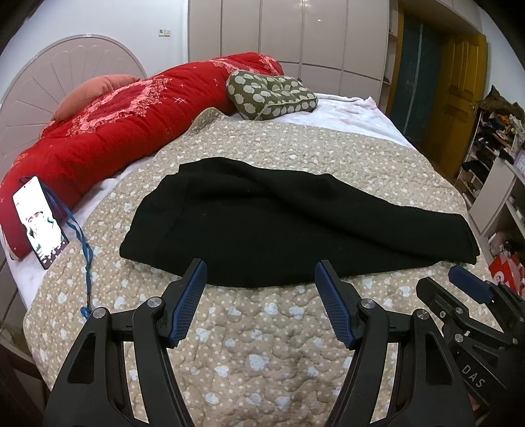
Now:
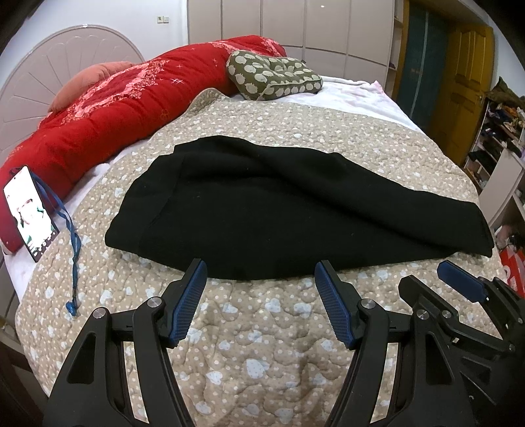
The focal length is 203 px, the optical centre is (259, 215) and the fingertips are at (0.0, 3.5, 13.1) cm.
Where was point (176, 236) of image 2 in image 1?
[187, 250]
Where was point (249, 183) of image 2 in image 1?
[249, 203]
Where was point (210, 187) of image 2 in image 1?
[215, 206]
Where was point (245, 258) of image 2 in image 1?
[247, 268]
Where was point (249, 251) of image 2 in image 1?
[251, 263]
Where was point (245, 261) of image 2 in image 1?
[248, 271]
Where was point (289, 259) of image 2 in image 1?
[285, 269]
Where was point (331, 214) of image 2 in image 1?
[322, 231]
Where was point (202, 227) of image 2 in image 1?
[210, 242]
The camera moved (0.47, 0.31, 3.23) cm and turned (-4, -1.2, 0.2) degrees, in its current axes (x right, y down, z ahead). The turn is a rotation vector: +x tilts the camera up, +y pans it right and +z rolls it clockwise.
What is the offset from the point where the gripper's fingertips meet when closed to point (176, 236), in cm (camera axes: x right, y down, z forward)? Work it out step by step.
In image 1: (187, 250)
Lens distortion: small
Corrected for the turn = (187, 250) rotated by (4, 1.2, -0.2) degrees = (193, 236)
Parallax in x = 193 - 176 = 17 px
Pixels from centre = 193 - 259 = -66 px
Depth = (focal length * move right - pixels from centre * move ahead) / parallax = (203 * 0.47 - (-66) * 3.23) / 17 = (95.41 - (-213.18)) / 17 = 308.59 / 17 = 18.2 cm
Right of the camera: about -7.9 cm
Down from the camera: about 2.0 cm
From the fingertips = (right, down, depth) - fingertips = (-7.9, 2.0, 18.2) - (0.0, 3.5, 13.1) = (-7.9, -1.5, 5.1) cm
Between the fingers? no
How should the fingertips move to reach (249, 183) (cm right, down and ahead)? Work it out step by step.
In image 1: (249, 203)
Lens distortion: small
Corrected for the turn = (249, 203) rotated by (4, 1.2, -0.2) degrees = (253, 189)
Parallax in y = 189 - 183 = 6 px, too small to triangulate
Depth by eye: about 25.2 cm
Right of the camera = (x - centre x) * depth / focal length = (249 - 259) * 25.2 / 203 = -1.2 cm
Down from the camera = (y - centre y) * depth / focal length = (183 - 215) * 25.2 / 203 = -4.0 cm
From the fingertips = (right, down, depth) - fingertips = (-1.2, -4.0, 25.2) - (0.0, 3.5, 13.1) = (-1.2, -7.5, 12.1) cm
Between the fingers? no
